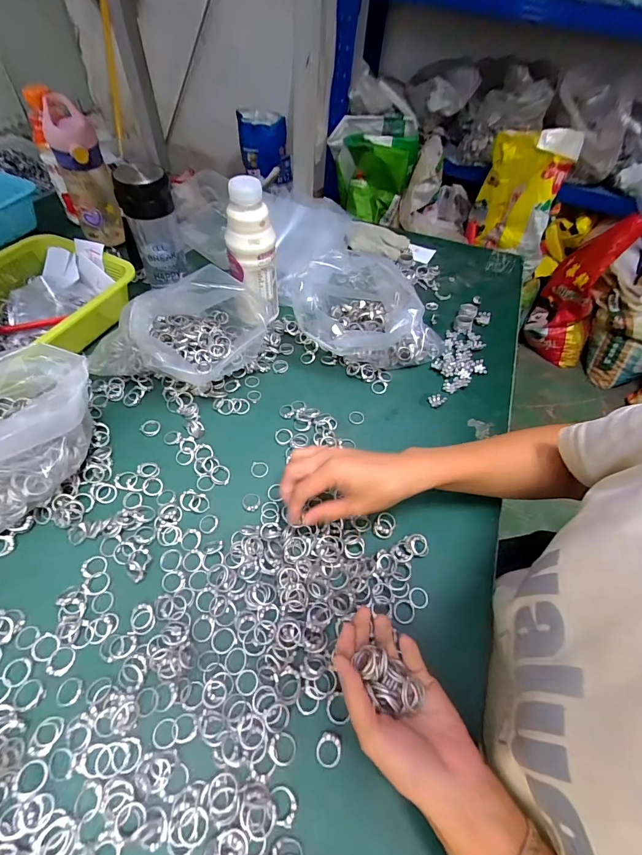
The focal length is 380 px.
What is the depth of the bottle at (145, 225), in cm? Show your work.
Edge pixels: (132, 163), (164, 287)
Actual span ≈ 18.6 cm
Span in the image = sqrt((164 - 132)^2 + (287 - 163)^2) = 128 px
Depth = focal length * actual span / span in the image = 380 * 18.6 / 128 = 55.2 cm
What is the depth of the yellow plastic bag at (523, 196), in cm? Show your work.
Edge pixels: (551, 128), (509, 252)
Actual span ≈ 46.5 cm
Span in the image = sqrt((551 - 509)^2 + (252 - 128)^2) = 131 px
Depth = focal length * actual span / span in the image = 380 * 46.5 / 131 = 134.9 cm
